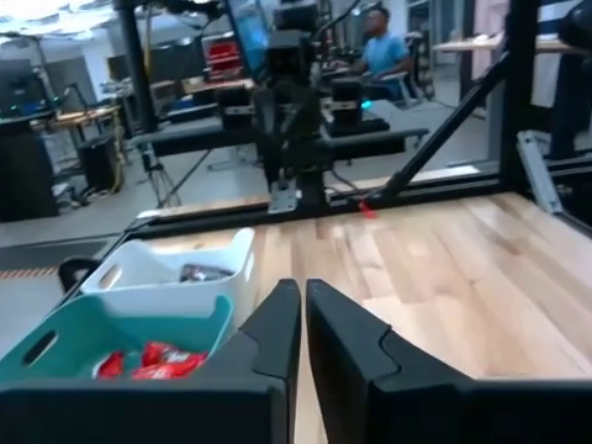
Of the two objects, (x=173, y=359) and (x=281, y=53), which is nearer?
(x=173, y=359)

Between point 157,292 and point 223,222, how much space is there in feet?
1.12

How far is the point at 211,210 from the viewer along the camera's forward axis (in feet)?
2.67

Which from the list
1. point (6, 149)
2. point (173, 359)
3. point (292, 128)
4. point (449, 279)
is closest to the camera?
point (173, 359)

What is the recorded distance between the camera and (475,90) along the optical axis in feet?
2.23

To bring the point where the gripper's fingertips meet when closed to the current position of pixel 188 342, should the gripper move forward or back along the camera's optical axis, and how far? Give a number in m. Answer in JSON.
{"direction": "forward", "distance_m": 0.314}

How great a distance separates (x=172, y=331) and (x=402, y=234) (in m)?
0.39

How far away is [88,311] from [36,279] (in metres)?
2.69

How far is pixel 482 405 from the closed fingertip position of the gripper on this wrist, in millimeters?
75

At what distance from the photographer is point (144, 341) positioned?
43.6 cm

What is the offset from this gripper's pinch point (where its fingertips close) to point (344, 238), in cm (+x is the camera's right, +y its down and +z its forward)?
(7.6, 0.7, 55.2)

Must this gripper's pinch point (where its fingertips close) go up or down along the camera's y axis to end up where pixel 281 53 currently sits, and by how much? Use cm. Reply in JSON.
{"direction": "up", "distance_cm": 22.3}

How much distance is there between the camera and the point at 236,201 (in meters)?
0.88

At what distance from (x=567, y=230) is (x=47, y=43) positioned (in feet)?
18.23

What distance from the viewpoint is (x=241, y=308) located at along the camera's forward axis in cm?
45.1

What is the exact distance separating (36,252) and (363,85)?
3.39 m

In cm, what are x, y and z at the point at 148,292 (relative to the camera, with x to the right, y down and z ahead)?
(-16.2, 7.8, 42.7)

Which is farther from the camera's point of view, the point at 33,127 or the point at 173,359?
the point at 33,127

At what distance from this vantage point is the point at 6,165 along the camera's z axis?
3581mm

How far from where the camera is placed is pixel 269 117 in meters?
0.48

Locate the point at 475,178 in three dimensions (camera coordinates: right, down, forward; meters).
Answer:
(0.337, -0.083, 0.781)

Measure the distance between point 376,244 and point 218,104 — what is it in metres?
0.31

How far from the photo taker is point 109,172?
169.80 inches

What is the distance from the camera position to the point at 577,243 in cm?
55.3

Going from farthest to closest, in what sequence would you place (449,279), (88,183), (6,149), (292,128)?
1. (88,183)
2. (6,149)
3. (449,279)
4. (292,128)

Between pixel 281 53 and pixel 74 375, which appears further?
pixel 281 53

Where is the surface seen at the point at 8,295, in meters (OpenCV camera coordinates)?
(-1.877, 0.479, 2.446)
